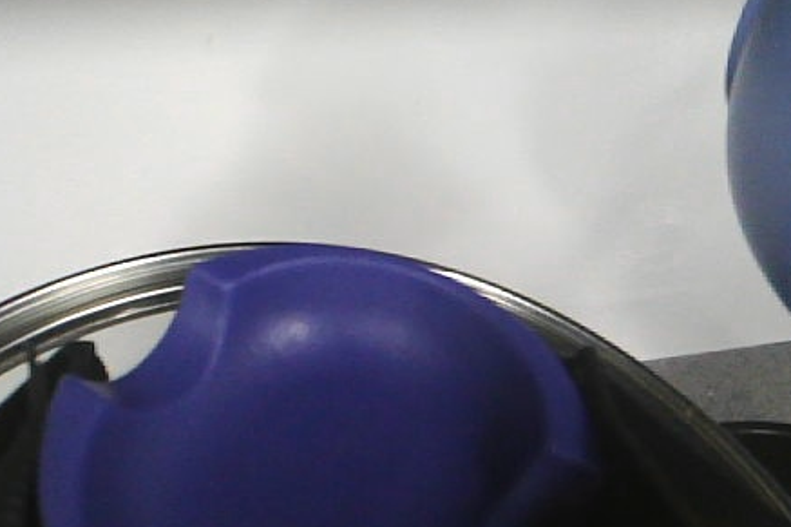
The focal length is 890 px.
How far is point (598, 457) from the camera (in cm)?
9.3
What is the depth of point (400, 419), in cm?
11.0
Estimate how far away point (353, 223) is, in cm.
46.3
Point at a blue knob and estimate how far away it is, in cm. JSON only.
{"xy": [344, 444], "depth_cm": 10.8}
